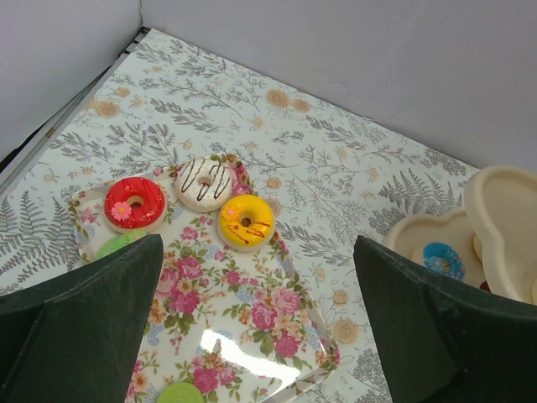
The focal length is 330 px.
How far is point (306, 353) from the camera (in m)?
0.360
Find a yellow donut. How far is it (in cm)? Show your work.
Location: (247, 226)
Edge pixels: (217, 223), (274, 223)
Size in pixels = 274 - 217 = 57 px
Actual size ~ 6.6 cm
Distance = focal length * actual size / size in pixels = 330 * 6.6 / 57 = 38.2 cm
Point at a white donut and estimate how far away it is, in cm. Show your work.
Location: (204, 186)
Edge pixels: (175, 185), (232, 185)
Size in pixels = 232 - 175 = 57 px
Actual size ~ 6.6 cm
Distance = focal length * actual size / size in pixels = 330 * 6.6 / 57 = 38.2 cm
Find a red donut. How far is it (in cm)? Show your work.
Location: (135, 201)
Edge pixels: (104, 204), (166, 204)
Size in pixels = 166 - 104 = 62 px
Actual size ~ 6.5 cm
Distance = focal length * actual size / size in pixels = 330 * 6.5 / 62 = 34.6 cm
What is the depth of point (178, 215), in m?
0.398
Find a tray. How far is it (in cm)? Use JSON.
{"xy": [237, 329], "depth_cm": 35.4}
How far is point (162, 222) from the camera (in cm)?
38.9
